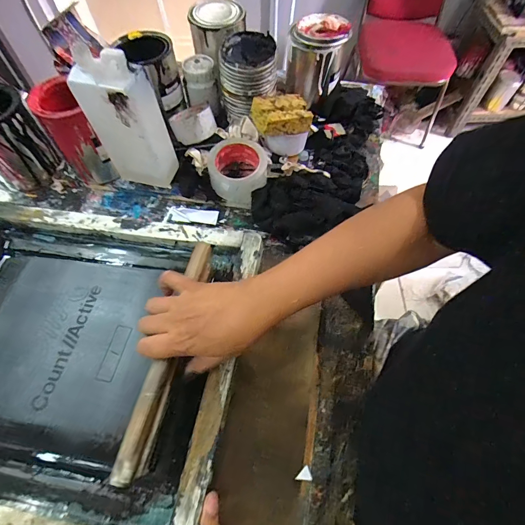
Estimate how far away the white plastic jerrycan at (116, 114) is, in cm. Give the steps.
Endpoints: (80, 41), (164, 188)
Physical size ~ 26.8 cm
Size in the image = sqrt((164 - 80)**2 + (188 - 41)**2) = 169 px
Focal length ~ 330 px
Distance = focal length * physical size / size in the image = 330 * 26.8 / 169 = 52.3 cm
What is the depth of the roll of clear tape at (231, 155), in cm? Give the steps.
Endpoints: (238, 138), (238, 207)
Physical size ~ 12.4 cm
Size in the image = 207 - 138 = 69 px
Distance = focal length * physical size / size in the image = 330 * 12.4 / 69 = 59.3 cm
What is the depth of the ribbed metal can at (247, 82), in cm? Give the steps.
Endpoints: (247, 30), (247, 115)
Physical size ~ 15.9 cm
Size in the image = 115 - 30 = 85 px
Distance = focal length * physical size / size in the image = 330 * 15.9 / 85 = 61.7 cm
